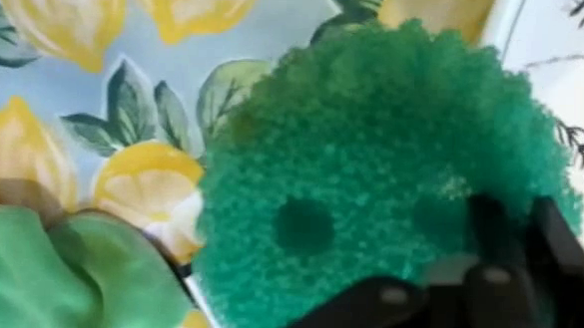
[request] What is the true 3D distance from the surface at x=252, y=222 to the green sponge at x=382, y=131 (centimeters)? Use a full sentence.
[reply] distance from the surface at x=252, y=222 to the green sponge at x=382, y=131 is roughly 4.1 cm
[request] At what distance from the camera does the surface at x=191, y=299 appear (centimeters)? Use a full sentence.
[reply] The distance from the camera to the surface at x=191, y=299 is 42.3 cm.
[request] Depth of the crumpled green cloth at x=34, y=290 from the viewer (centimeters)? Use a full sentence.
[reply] In camera coordinates, the crumpled green cloth at x=34, y=290 has a depth of 41.6 cm.
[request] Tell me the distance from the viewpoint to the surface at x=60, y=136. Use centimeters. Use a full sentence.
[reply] The distance from the camera to the surface at x=60, y=136 is 40.9 cm.
